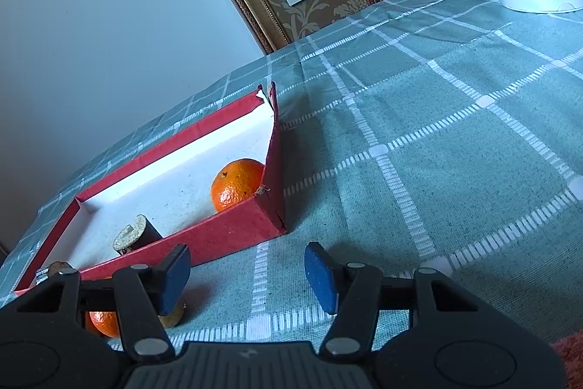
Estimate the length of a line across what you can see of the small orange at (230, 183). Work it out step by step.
True span ≈ 4.0 cm
Endpoints: (210, 194), (263, 167)
Apparent span = √((263 - 210)² + (194 - 167)²) = 59 px
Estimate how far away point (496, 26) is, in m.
0.24
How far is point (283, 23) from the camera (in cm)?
80.4
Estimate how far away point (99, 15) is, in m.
0.78
